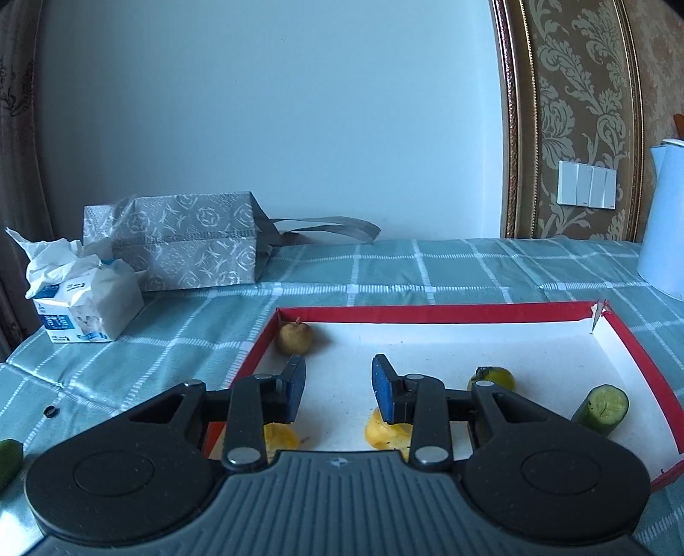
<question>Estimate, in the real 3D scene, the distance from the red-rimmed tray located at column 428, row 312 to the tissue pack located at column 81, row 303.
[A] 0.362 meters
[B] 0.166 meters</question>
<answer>[A] 0.362 meters</answer>
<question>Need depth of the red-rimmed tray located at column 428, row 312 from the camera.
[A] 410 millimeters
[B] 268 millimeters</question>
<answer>[B] 268 millimeters</answer>
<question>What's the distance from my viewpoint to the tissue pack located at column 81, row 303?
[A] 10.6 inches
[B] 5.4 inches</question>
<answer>[A] 10.6 inches</answer>
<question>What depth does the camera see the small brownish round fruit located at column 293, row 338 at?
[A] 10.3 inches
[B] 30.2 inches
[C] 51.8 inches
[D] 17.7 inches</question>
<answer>[A] 10.3 inches</answer>
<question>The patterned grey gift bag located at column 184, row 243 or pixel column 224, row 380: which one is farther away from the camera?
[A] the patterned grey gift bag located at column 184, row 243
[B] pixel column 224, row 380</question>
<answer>[A] the patterned grey gift bag located at column 184, row 243</answer>
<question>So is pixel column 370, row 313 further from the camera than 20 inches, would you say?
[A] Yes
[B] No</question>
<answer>[B] No</answer>
